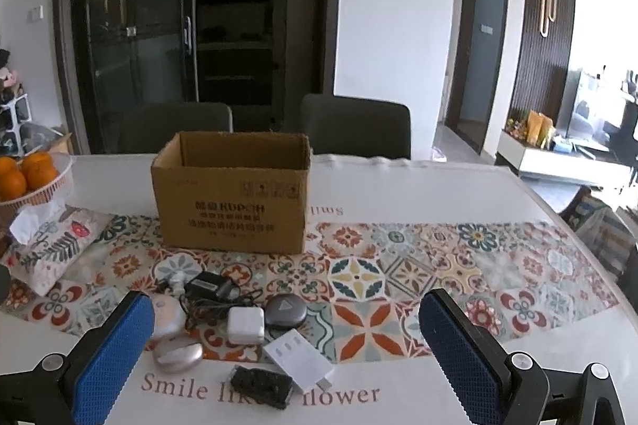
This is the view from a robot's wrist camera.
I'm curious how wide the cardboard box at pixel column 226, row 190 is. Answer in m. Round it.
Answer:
0.23 m
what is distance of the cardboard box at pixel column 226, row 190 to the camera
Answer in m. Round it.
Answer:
0.45 m
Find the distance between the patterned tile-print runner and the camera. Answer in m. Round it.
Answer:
0.46 m
